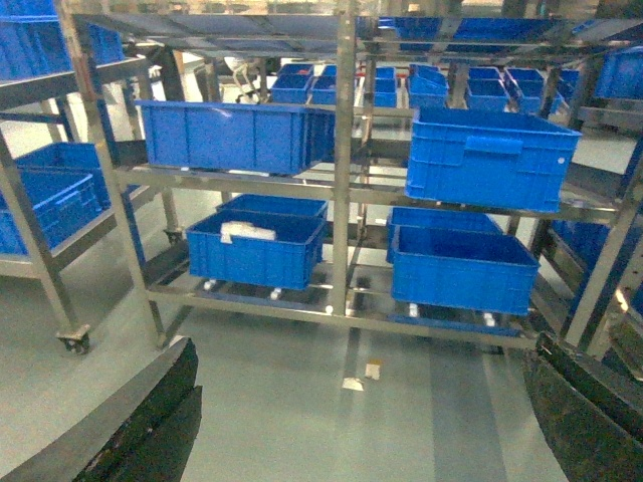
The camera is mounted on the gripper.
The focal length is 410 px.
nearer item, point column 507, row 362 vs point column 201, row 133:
point column 201, row 133
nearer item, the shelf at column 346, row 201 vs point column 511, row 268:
shelf at column 346, row 201
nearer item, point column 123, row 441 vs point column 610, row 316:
point column 123, row 441
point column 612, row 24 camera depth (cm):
84
